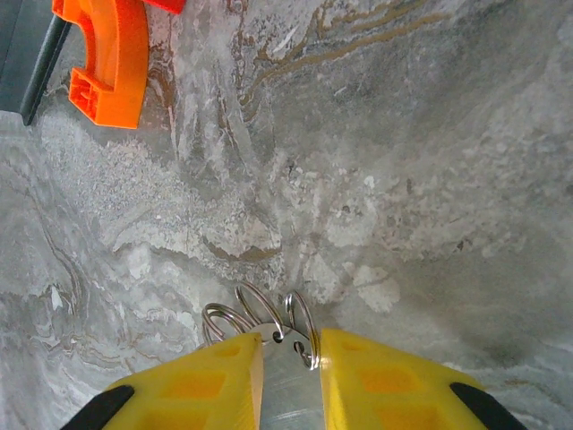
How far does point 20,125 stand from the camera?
274mm

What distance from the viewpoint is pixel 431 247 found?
0.271 ft

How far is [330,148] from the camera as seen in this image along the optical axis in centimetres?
9.7

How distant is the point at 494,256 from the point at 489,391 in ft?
0.100

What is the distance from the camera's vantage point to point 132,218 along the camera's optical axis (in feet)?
0.565

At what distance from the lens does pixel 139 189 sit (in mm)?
165

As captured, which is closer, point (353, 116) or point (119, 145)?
point (353, 116)

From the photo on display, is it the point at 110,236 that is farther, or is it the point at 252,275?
the point at 110,236

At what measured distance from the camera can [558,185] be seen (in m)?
0.066

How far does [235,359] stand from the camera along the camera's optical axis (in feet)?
0.246

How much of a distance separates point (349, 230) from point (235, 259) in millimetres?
48

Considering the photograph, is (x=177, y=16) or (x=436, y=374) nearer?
(x=436, y=374)

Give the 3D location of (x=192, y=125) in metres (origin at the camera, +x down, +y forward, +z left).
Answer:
(-0.035, 0.136, 0.037)

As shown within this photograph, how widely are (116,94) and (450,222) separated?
14.0cm

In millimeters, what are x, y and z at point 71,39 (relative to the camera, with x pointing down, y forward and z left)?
(-102, 200, 125)

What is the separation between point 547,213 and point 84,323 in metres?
0.250

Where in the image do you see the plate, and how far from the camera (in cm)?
[288,394], 11.5 cm

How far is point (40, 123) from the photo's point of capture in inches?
9.61
